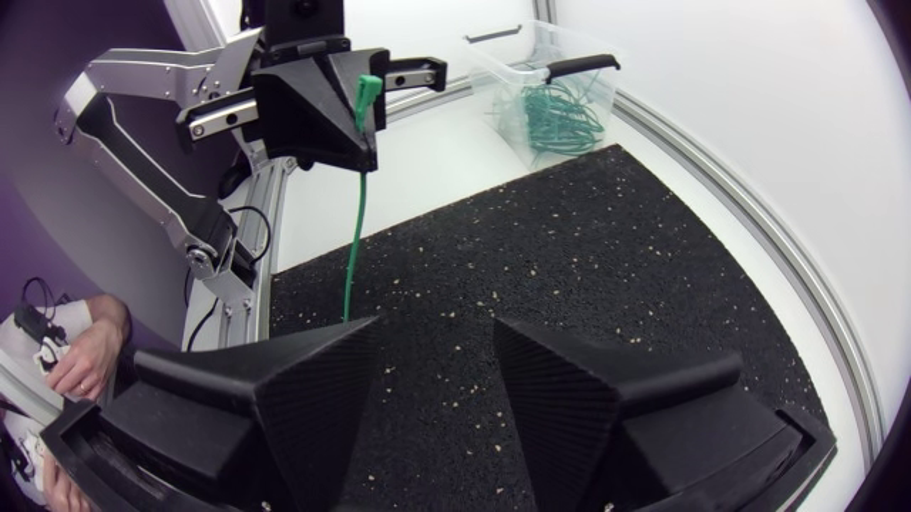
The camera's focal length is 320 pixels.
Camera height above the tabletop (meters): 0.303
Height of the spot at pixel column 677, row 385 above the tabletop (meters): 0.246
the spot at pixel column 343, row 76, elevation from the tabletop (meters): 0.269
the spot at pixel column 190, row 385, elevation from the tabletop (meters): 0.267
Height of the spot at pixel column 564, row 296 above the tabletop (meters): 0.000
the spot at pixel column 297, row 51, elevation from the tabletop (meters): 0.286
